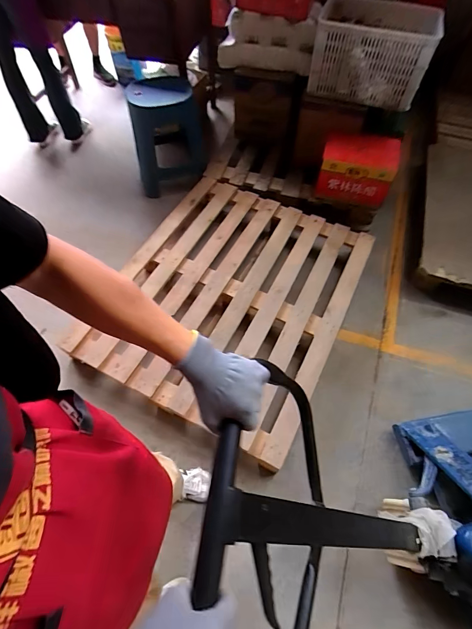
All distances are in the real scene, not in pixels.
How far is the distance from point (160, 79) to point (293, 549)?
7.806 ft

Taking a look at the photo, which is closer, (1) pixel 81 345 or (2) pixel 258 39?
(1) pixel 81 345

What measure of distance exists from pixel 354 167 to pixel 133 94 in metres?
1.209

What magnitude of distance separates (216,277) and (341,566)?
1.190m

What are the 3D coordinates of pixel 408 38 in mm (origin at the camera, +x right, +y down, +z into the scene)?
(734, -1173, 1368)

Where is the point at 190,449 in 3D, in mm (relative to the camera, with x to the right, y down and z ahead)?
(-176, 521, 1246)

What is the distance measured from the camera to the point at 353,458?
122.7cm

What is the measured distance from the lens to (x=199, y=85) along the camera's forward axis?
83.74 inches

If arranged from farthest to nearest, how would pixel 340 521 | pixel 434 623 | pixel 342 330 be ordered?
pixel 342 330 → pixel 434 623 → pixel 340 521

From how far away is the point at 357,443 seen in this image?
4.055 ft

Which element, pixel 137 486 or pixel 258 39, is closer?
pixel 137 486

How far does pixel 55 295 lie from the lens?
0.338 metres

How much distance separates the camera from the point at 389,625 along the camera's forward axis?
3.319ft

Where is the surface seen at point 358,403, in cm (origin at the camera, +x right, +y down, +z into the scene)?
(47.9, 34.8, 126.4)

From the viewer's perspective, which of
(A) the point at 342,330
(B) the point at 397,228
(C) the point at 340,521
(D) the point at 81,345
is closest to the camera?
(C) the point at 340,521

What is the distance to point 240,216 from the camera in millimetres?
1760

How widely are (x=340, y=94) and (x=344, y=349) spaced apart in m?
1.259

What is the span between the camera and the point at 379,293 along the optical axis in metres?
1.626

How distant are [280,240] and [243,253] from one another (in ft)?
0.744

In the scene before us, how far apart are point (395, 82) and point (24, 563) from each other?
2.022 meters

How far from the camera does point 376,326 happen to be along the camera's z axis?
1.532 m

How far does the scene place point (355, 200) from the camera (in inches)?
69.43

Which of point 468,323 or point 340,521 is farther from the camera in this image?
point 468,323
